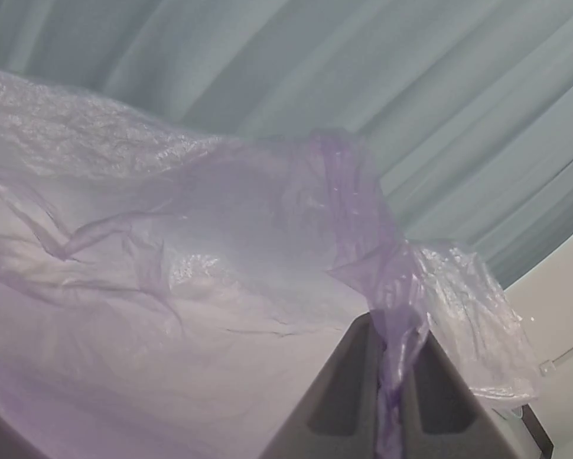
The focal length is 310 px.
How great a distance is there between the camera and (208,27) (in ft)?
1.12

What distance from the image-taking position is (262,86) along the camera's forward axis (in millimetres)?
458

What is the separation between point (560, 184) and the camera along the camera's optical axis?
812mm

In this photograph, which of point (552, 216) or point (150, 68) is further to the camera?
point (552, 216)

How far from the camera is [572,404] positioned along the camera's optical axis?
48.36 inches

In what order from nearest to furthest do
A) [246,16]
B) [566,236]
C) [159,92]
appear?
[246,16], [159,92], [566,236]

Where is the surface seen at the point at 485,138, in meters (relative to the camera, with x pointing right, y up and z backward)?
(0.461, 0.201, -0.594)

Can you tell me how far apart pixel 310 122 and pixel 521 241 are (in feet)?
3.87

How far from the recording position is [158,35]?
38.4cm

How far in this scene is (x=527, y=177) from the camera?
740mm

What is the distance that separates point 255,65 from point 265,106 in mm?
113

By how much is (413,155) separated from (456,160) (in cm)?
16.9

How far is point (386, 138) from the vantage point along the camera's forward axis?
0.58 m

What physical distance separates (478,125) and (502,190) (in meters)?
0.32

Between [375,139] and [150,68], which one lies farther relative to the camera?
[375,139]

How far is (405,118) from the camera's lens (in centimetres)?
54.8

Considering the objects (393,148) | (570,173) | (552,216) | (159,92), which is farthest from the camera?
(552,216)

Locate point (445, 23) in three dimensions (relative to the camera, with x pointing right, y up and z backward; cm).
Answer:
(22.6, 30.5, -34.7)

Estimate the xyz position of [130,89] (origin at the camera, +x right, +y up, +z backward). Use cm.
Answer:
(-25.0, 19.6, -43.3)

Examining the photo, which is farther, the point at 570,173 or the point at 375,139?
the point at 570,173

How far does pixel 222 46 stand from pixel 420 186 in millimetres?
573

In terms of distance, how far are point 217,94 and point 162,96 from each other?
3.01 inches

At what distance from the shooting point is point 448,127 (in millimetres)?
523
